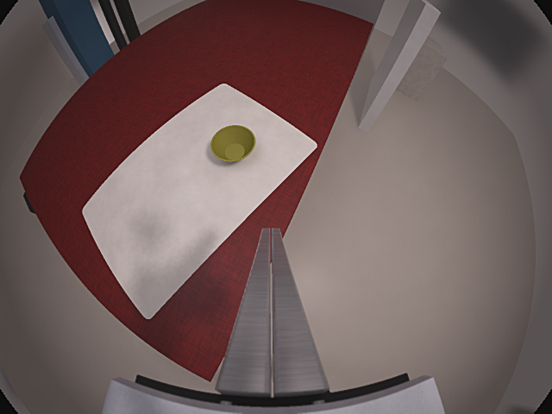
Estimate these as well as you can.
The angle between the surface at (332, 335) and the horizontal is 0°.
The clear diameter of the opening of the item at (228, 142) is 80 mm.
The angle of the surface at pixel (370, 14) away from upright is 0°.
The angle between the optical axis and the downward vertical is 19°.
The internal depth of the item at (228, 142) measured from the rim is 32 mm.
